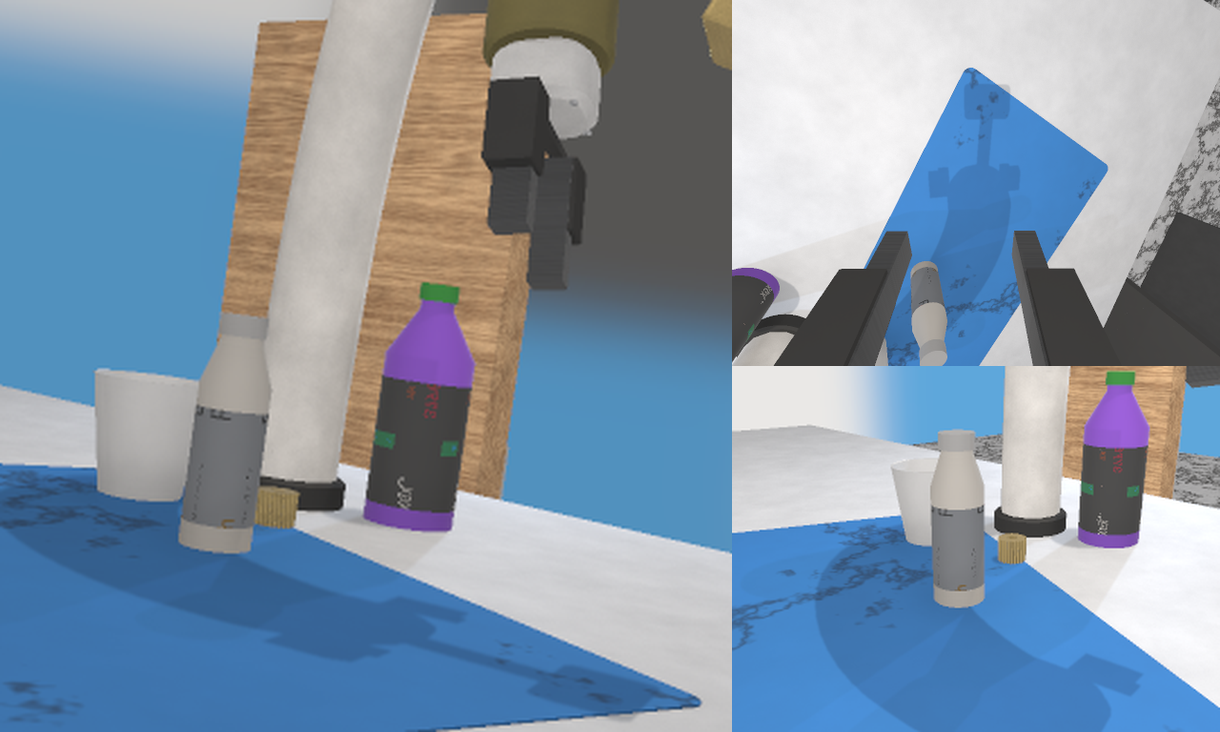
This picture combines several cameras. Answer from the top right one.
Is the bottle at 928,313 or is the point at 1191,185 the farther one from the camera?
The point at 1191,185, it's more distant.
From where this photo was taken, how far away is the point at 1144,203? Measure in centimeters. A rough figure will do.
About 48 cm from the camera.
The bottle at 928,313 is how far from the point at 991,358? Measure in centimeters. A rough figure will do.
About 34 cm.
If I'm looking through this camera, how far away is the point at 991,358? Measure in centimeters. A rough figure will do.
Roughly 50 cm from the viewpoint.
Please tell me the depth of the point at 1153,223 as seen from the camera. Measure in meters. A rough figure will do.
Roughly 1.56 m.
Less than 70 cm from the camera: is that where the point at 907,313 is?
yes
